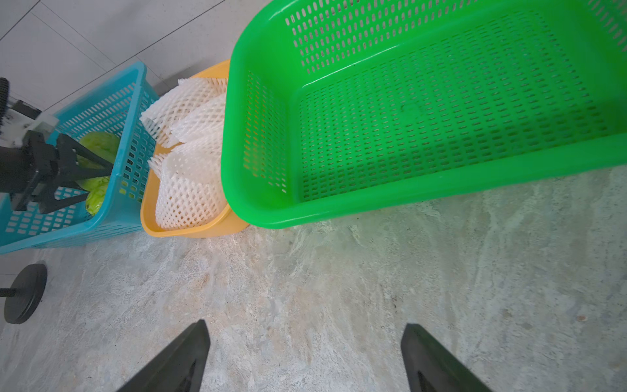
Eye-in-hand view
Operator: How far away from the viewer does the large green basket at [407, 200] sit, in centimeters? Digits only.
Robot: 15.1
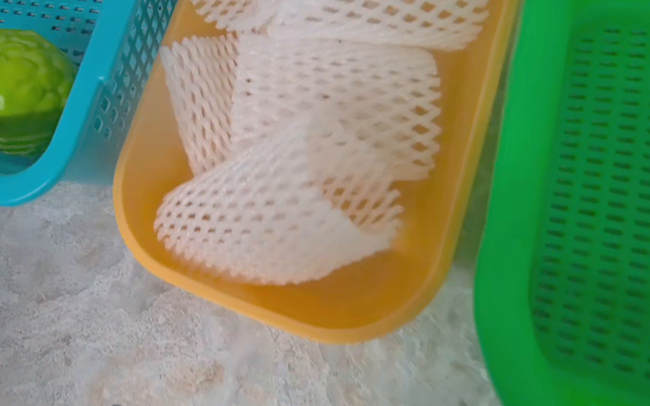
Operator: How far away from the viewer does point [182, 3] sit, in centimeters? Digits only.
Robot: 21.2
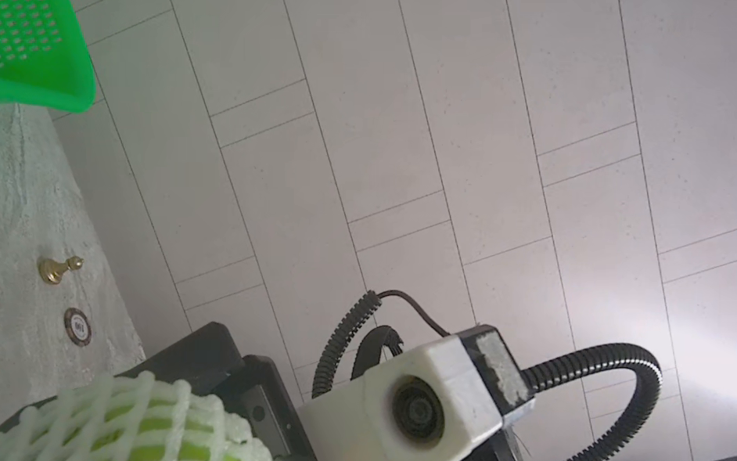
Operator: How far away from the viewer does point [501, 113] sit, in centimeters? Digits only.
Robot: 66.4
